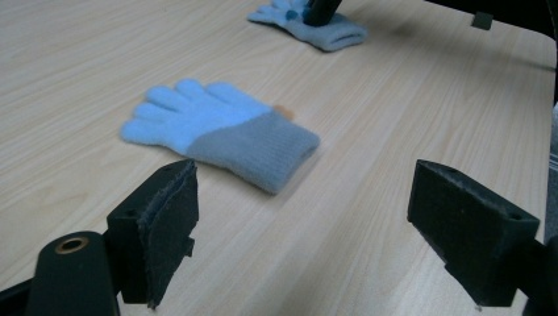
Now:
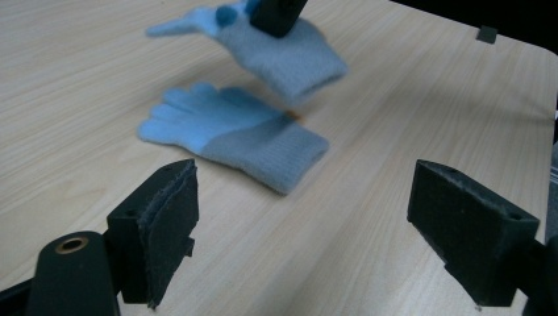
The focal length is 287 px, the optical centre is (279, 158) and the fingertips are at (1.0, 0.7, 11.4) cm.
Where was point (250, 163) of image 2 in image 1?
[237, 163]
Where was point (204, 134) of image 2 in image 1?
[189, 134]
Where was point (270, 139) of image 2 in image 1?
[258, 136]
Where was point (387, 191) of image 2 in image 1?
[381, 187]
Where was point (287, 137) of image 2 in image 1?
[276, 134]
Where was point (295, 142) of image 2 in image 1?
[284, 139]
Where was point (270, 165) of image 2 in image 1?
[258, 163]
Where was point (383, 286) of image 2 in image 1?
[378, 287]
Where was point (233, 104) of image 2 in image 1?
[220, 101]
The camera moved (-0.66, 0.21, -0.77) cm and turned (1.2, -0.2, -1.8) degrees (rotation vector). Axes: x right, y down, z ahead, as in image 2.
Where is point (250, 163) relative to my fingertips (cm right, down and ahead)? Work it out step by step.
In image 1: (237, 163)
Lens distortion: small
Corrected for the turn = (237, 163) rotated by (-1.2, 0.2, 1.8) degrees = (238, 168)
Shift in x = 238 − 250 = -12 px
Pixels from centre = 238 − 279 = -41 px
Depth = (focal length × move right − pixels from centre × move ahead) / shift = (287 × (-0.66) − (-41) × (-0.77)) / (-12) = (-189.42 − 31.57) / (-12) = -220.99 / (-12) = 18.4 cm
Right of the camera = (x − centre x) × depth / focal length = (250 − 279) × 18.4 / 287 = -1.9 cm
Down from the camera = (y − centre y) × depth / focal length = (163 − 158) × 18.4 / 287 = 0.3 cm
Offset = (right, down, depth) − fingertips = (-1.9, 0.3, 18.4) − (1.0, 0.7, 11.4) = (-2.9, -0.4, 7.0) cm
Is that point where the fingertips would close? no
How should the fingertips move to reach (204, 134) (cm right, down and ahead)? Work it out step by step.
In image 1: (189, 134)
Lens distortion: small
Corrected for the turn = (189, 134) rotated by (-1.2, 0.2, 1.8) degrees = (191, 137)
Shift in x = 191 − 204 = -13 px
Pixels from centre = 191 − 279 = -88 px
Depth = (focal length × move right − pixels from centre × move ahead) / shift = (287 × (-0.66) − (-88) × (-0.77)) / (-13) = (-189.42 − 67.76) / (-13) = -257.18 / (-13) = 19.8 cm
Right of the camera = (x − centre x) × depth / focal length = (204 − 279) × 19.8 / 287 = -5.2 cm
Down from the camera = (y − centre y) × depth / focal length = (134 − 158) × 19.8 / 287 = -1.7 cm
Offset = (right, down, depth) − fingertips = (-5.2, -1.7, 19.8) − (1.0, 0.7, 11.4) = (-6.2, -2.4, 8.4) cm
Is that point where the fingertips would close? no
